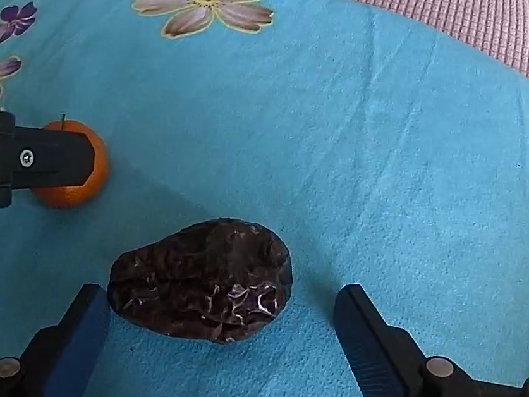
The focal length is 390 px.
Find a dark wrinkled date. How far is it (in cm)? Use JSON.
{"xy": [215, 280], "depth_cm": 10.1}
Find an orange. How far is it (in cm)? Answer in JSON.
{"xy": [99, 175], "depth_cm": 14.4}
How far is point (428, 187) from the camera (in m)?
0.138
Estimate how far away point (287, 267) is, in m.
0.109
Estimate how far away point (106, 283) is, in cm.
12.6
